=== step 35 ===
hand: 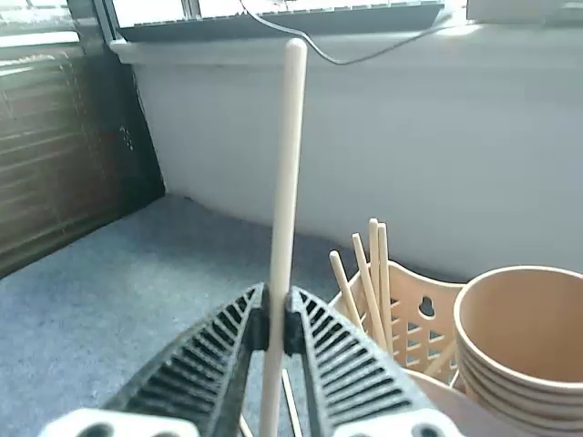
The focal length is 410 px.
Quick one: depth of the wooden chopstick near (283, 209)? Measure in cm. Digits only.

13

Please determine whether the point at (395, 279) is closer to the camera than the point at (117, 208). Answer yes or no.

Yes.

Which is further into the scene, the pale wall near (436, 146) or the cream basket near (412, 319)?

pale wall

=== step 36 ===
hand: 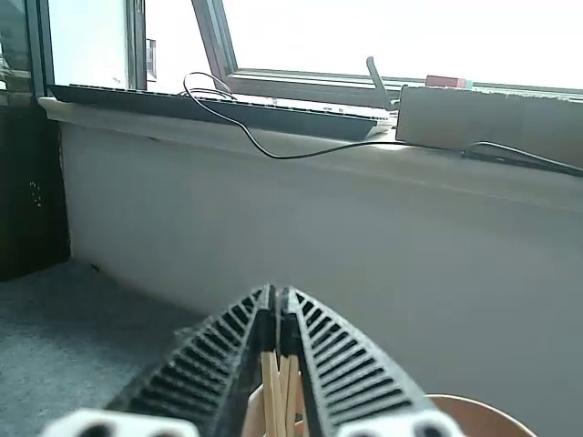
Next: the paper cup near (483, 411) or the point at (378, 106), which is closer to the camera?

paper cup near (483, 411)

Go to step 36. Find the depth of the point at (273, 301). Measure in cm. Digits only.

13

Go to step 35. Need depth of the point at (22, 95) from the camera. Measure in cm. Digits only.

58

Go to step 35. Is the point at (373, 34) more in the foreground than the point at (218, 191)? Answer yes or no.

Yes.

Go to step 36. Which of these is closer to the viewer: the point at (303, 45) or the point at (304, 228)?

point at (304, 228)

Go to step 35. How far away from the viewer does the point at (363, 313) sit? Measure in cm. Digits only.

27

